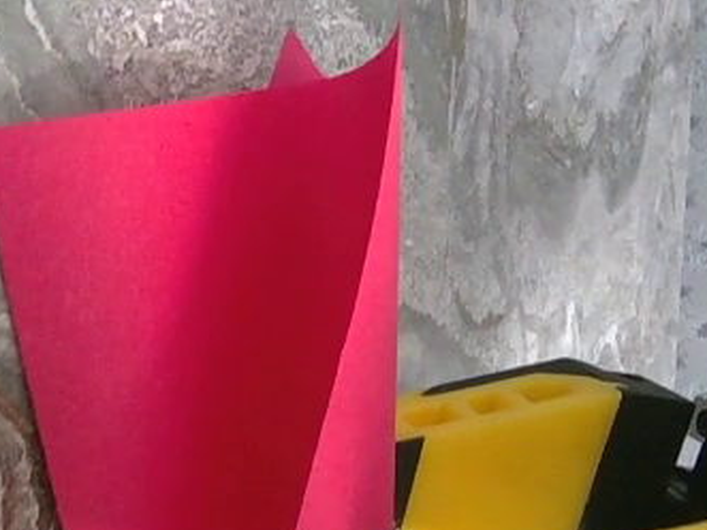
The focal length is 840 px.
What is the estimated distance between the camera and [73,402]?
0.10 meters

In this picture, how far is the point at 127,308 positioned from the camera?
0.339 feet

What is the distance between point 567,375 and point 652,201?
310mm

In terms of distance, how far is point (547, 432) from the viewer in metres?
0.16

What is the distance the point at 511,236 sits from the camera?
0.25 meters

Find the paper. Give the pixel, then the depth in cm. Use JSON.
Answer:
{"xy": [197, 336], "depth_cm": 10.8}

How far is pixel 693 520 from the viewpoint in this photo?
0.540 feet

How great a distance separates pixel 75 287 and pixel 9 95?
23mm

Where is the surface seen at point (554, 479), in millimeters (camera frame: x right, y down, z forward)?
(38, 41, 160)

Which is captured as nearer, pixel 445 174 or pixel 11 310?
pixel 11 310

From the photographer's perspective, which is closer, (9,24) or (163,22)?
(9,24)

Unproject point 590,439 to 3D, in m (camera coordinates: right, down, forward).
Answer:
(0.045, 0.033, 0.161)

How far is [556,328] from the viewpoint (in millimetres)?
305

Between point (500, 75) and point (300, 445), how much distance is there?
6.36 inches

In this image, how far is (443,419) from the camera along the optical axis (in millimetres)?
162

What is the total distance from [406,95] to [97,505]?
0.377 feet

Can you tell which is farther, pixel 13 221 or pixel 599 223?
pixel 599 223

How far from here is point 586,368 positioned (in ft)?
0.58
